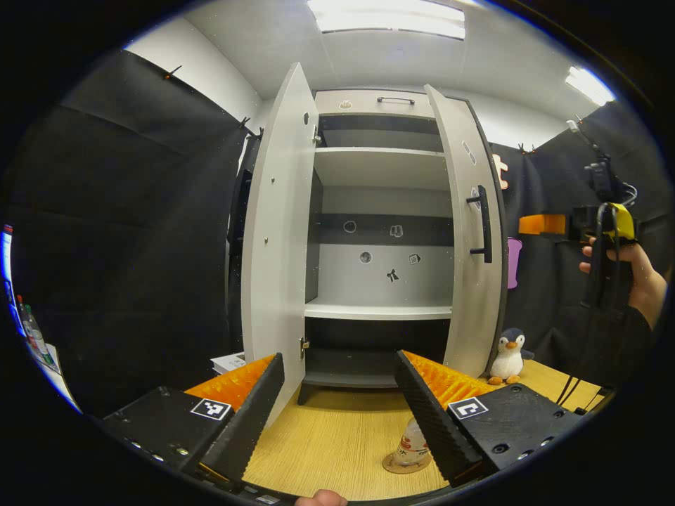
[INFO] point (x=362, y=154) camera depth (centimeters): 53.2
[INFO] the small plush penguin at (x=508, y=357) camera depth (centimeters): 47.6
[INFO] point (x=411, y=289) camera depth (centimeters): 71.5
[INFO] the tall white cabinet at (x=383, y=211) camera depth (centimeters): 74.2
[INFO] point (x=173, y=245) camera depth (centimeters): 71.6
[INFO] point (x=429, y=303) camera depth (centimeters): 70.4
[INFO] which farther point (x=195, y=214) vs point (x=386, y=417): point (x=195, y=214)
